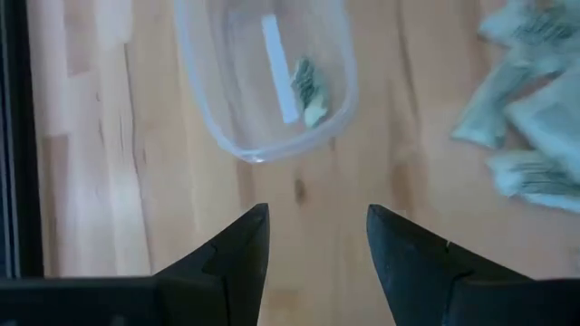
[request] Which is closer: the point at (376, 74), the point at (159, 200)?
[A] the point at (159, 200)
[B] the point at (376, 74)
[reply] B
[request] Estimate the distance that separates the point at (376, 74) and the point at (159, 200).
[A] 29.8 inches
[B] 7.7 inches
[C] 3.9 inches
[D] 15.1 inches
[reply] B
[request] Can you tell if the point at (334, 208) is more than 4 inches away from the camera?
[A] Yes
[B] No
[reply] A
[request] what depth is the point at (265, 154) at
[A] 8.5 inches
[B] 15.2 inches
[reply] A
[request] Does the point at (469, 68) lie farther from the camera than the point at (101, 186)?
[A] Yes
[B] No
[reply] B
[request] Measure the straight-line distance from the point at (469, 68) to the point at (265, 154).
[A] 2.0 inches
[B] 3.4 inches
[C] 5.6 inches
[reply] C
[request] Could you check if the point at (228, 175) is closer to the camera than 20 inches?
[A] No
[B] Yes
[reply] B
